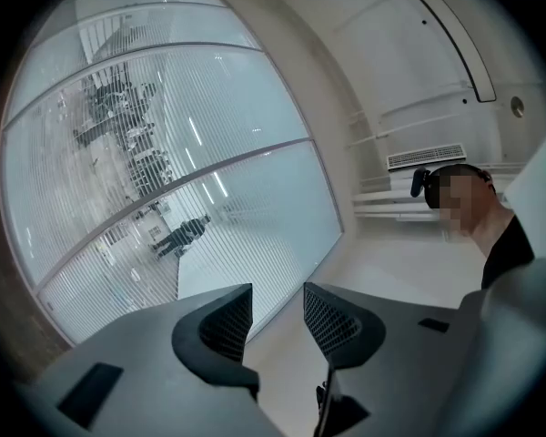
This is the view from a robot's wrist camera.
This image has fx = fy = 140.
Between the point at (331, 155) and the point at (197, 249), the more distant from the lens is the point at (331, 155).
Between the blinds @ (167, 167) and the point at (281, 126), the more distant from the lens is the point at (281, 126).
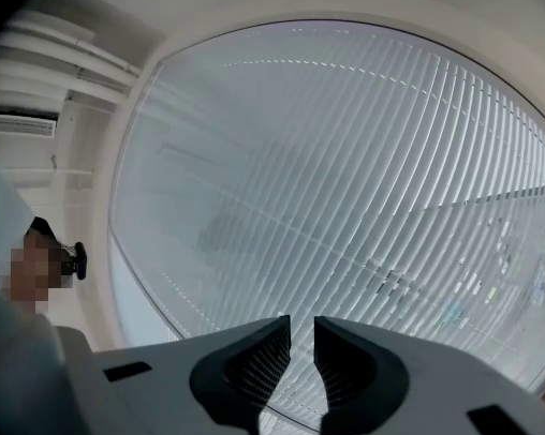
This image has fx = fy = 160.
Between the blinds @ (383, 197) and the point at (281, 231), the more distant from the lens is the point at (281, 231).
